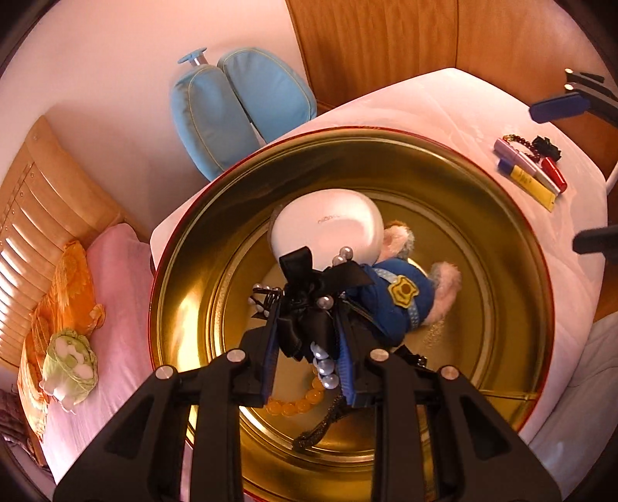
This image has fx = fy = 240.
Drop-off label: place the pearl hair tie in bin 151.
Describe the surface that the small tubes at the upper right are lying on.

A pale pink cloth-like covering

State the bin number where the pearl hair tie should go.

The pearl hair tie should go in bin 151.

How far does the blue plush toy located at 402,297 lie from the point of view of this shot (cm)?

13.5 centimeters

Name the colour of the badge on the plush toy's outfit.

Yellow

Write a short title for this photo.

Gripper over a basin of trinkets

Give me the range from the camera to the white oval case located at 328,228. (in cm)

16.4 centimeters

